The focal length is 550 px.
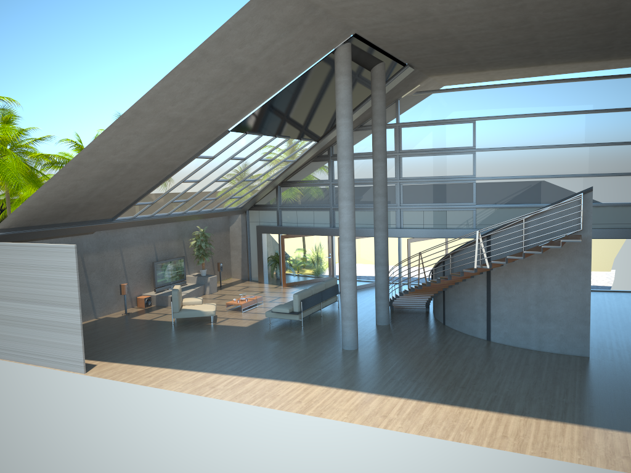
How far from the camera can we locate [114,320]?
16.2 meters

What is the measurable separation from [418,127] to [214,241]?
9.20m

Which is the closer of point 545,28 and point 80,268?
point 545,28

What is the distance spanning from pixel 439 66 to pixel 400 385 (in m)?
9.65

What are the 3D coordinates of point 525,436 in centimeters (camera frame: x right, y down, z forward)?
(316, 301, 821)

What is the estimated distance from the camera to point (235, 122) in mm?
13276

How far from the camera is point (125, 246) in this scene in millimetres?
17573

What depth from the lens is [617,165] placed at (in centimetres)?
1604

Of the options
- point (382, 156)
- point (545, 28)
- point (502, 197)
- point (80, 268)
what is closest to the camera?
point (545, 28)

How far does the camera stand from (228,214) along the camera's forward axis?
69.0 feet

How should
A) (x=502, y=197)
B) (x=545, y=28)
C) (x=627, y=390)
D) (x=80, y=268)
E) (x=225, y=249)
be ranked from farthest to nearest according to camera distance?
(x=225, y=249) → (x=502, y=197) → (x=80, y=268) → (x=545, y=28) → (x=627, y=390)

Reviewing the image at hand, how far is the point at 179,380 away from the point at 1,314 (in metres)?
4.92

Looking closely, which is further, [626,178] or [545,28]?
[626,178]

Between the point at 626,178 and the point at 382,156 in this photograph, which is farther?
the point at 626,178

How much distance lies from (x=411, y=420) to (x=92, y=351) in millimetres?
8170

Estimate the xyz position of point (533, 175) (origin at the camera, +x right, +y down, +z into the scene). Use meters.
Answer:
(6.66, -1.88, 16.72)

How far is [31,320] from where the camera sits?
12.2m

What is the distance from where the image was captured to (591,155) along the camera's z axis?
638 inches

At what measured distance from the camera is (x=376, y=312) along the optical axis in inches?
585

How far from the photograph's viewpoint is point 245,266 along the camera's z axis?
73.5 feet

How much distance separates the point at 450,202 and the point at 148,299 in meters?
10.3

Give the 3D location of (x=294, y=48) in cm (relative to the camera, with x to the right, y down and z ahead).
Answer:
(-42, -385, 1120)

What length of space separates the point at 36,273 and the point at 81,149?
10626mm
